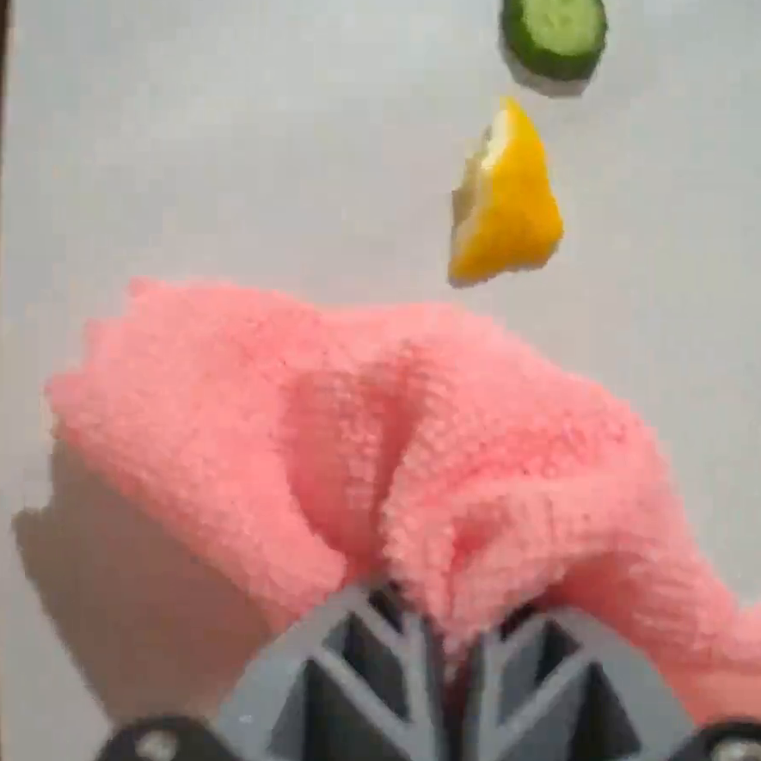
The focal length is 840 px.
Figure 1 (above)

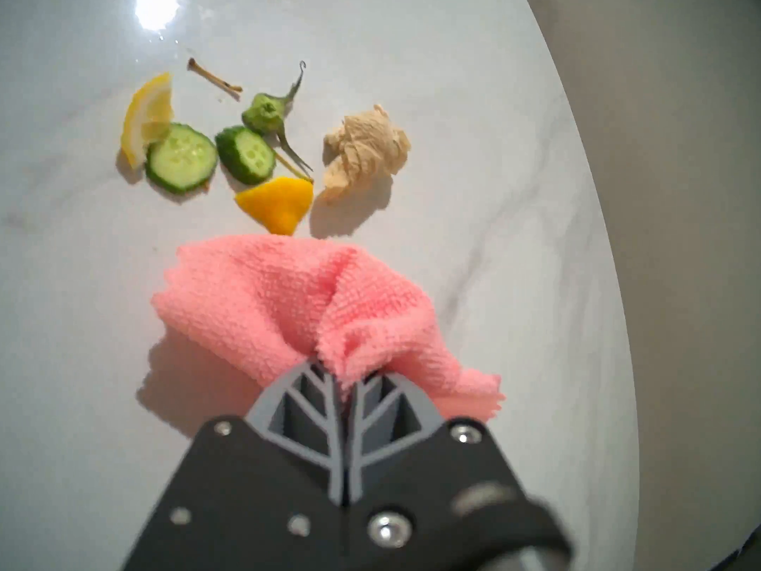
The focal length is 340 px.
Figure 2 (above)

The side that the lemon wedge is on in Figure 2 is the left.
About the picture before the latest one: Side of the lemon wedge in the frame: right.
